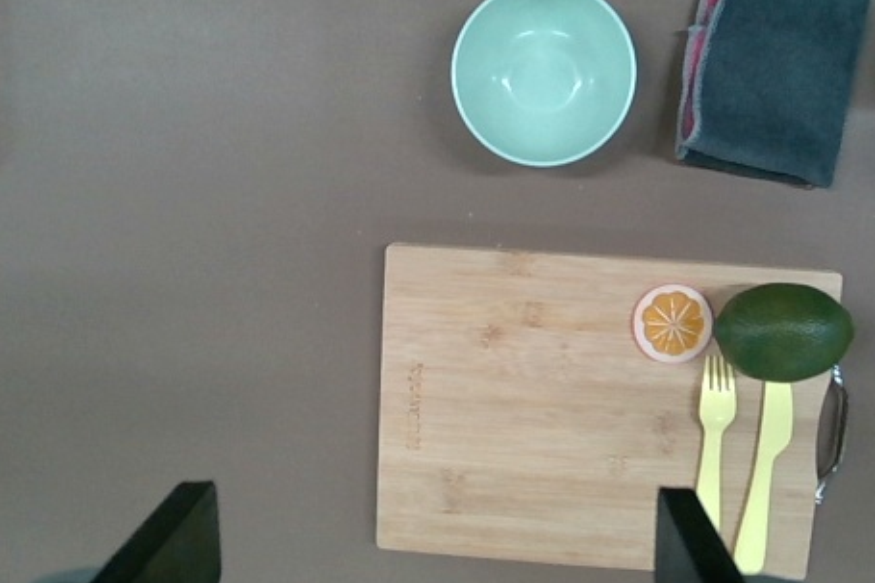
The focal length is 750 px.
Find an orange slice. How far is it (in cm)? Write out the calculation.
Pixel: (674, 312)
Edges: (672, 283), (672, 362)
Size in the image = 362 - 283 = 79 px
True size: about 5.7 cm
Depth = focal length * true size / size in the image = 750 * 5.7 / 79 = 54.1 cm
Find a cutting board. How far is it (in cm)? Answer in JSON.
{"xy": [533, 433], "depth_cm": 55.3}
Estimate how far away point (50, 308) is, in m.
0.577
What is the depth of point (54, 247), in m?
0.570
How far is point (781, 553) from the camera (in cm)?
55.5
